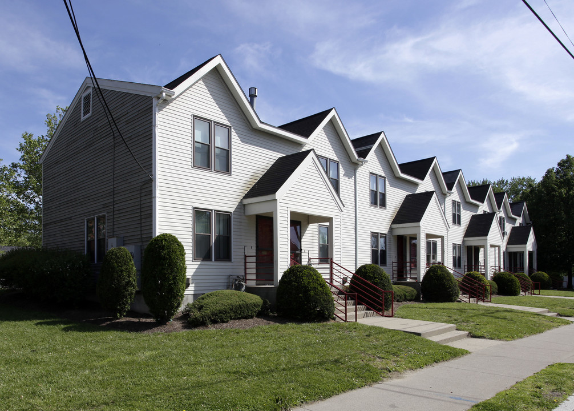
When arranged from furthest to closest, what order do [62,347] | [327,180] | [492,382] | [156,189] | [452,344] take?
1. [327,180]
2. [156,189]
3. [452,344]
4. [62,347]
5. [492,382]

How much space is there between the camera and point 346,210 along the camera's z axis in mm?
21062

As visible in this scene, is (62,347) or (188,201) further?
(188,201)

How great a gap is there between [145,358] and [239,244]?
7.56 meters

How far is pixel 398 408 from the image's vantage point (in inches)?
245

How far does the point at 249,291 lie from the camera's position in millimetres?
14750

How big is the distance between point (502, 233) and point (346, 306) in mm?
30446

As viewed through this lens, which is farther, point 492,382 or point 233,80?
point 233,80

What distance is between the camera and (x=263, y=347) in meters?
9.04

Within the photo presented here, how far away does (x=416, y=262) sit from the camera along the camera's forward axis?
23484mm

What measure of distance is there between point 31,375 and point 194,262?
279 inches

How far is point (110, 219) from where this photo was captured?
50.6 feet

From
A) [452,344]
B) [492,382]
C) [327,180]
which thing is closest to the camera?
[492,382]

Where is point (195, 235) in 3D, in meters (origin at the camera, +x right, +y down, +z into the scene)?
(-2.82, 0.92, 14.25)

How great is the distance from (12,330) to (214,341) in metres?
5.06

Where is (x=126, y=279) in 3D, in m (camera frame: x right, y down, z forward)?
(-4.13, 1.92, 11.94)

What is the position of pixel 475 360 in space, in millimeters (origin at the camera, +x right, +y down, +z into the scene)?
(3765, 3093, 9227)

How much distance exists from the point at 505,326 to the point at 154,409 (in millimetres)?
10883

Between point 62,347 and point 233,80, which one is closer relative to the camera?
point 62,347

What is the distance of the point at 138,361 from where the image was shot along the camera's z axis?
311 inches

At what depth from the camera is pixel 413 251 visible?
2600 cm

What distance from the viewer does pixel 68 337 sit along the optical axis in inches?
391

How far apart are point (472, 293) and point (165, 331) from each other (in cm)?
1683
